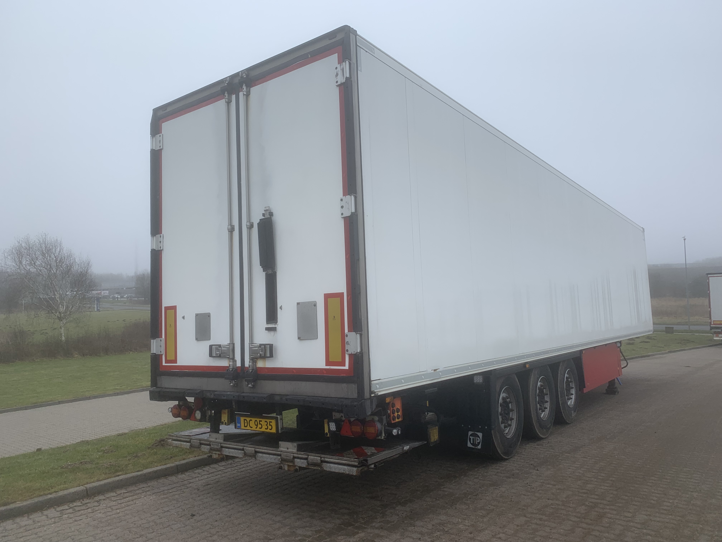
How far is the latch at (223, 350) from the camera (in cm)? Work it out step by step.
Edges: (208, 351), (234, 351)
Real span: about 23.1 cm
Apparent span = 234 - 208 = 26 px
Focal length: about 540 px
Distance = focal length * real span / apparent span = 540 * 23.1 / 26 = 479.8 cm
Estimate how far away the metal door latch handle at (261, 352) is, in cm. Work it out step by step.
Edges: (249, 351), (273, 351)
Real span: about 20.2 cm
Apparent span = 273 - 249 = 24 px
Distance = focal length * real span / apparent span = 540 * 20.2 / 24 = 454.5 cm
